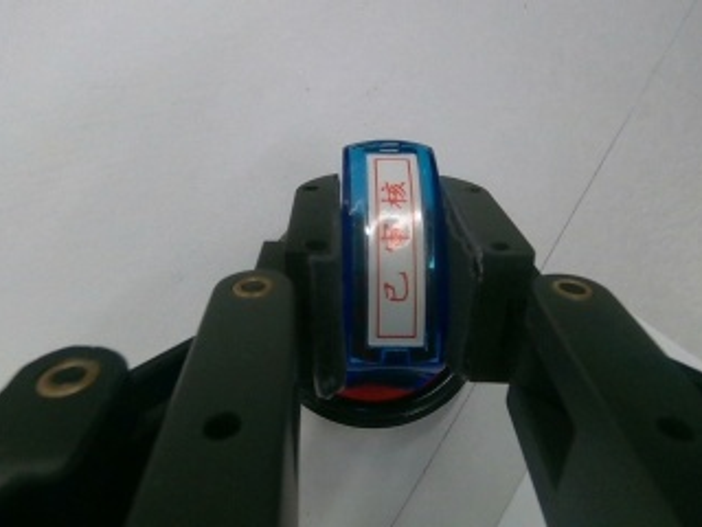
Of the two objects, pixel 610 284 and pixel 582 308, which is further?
pixel 610 284

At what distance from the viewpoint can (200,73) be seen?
0.174 metres

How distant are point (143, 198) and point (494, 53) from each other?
5.67 inches

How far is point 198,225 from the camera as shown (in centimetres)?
15.4

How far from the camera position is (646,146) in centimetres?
18.1

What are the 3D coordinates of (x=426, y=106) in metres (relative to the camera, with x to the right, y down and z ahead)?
(0.028, -0.059, 0.177)

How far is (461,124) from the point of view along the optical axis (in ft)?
0.577

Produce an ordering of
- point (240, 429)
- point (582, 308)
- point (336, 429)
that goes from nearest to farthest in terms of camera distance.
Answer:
point (240, 429) < point (582, 308) < point (336, 429)

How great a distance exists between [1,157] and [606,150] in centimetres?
21.4

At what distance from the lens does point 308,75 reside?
17.7 cm

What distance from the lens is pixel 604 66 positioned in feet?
0.628

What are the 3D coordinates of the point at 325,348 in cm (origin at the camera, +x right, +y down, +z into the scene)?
(-0.5, 1.6, 9.1)

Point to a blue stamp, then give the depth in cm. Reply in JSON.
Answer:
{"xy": [391, 264], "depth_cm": 10.0}

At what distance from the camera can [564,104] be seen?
0.601 feet

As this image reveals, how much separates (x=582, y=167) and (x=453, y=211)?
0.327 feet

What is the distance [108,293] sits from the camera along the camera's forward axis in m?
0.145

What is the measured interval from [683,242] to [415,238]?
0.408 ft

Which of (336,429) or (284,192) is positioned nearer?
(336,429)
